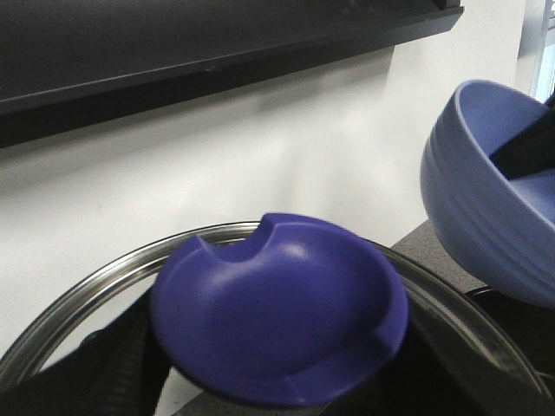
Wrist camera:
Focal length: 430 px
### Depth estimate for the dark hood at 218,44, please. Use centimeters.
The estimated depth of the dark hood at 218,44 from the camera is 26.3 cm.

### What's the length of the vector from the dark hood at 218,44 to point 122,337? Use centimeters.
Measured in 3D, the distance from the dark hood at 218,44 to point 122,337 is 21.3 cm.

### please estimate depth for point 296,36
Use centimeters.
From the lens, point 296,36 is about 30.2 cm away.

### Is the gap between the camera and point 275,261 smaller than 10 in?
yes

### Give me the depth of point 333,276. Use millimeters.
From the lens, point 333,276 is about 119 mm away.

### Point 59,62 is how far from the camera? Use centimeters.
The z-distance from the camera to point 59,62 is 20.8 cm.

